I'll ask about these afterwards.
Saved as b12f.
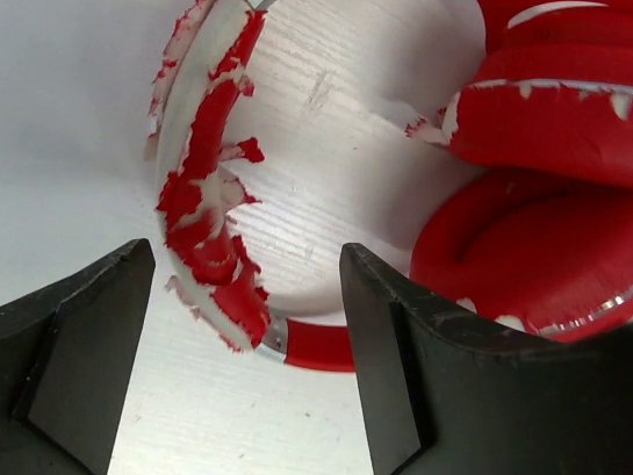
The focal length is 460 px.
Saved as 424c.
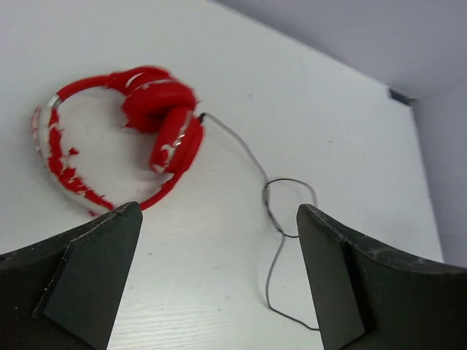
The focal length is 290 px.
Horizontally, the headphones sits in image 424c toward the left.
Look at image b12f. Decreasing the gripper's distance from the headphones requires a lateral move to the right.
